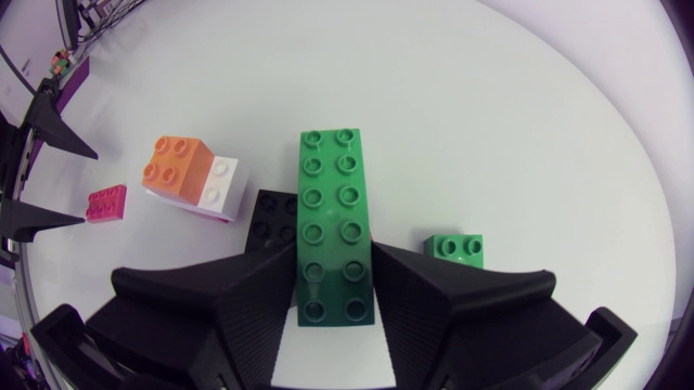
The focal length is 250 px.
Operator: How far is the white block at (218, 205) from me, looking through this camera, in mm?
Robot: 118 millimetres
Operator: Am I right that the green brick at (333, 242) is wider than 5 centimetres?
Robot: No
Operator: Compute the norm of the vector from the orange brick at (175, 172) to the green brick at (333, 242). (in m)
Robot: 0.081 metres
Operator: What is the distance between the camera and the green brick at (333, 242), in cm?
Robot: 9.9 centimetres
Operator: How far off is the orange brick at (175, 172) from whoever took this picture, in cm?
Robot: 10.0 centimetres
